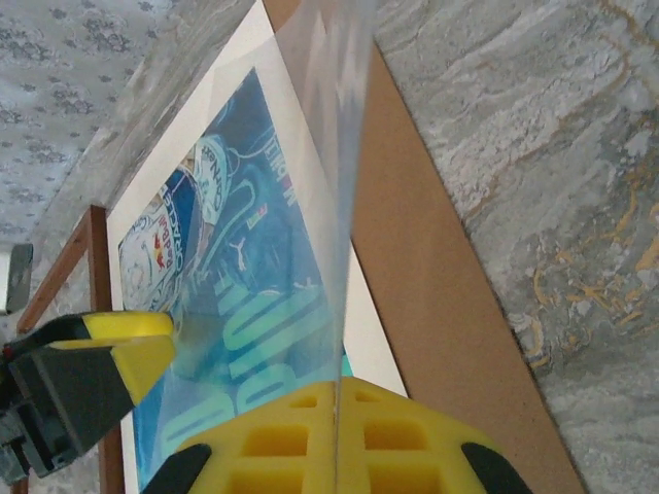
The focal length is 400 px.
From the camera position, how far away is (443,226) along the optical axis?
171 mm

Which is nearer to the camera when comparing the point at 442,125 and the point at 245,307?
the point at 442,125

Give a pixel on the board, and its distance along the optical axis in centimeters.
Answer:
(432, 278), 17.1 centimeters

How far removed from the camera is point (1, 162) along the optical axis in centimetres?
57.0

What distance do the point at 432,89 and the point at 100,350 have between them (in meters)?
0.22

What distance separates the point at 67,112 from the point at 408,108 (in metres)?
0.52

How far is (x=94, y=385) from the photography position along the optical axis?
21.2 cm

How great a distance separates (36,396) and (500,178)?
246 mm

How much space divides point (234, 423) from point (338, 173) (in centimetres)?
16.4

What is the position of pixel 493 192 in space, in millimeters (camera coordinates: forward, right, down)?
(159, 65, -22)

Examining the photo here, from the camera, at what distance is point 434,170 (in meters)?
0.18

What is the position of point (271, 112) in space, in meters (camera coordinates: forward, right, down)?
(0.267, -0.040, -0.090)

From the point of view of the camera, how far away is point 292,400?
80mm

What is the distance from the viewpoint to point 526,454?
138 mm

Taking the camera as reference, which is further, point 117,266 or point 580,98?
point 117,266

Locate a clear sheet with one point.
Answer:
(345,154)

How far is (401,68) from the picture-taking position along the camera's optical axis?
199mm

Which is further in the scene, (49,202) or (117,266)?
(49,202)

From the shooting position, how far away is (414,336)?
173mm
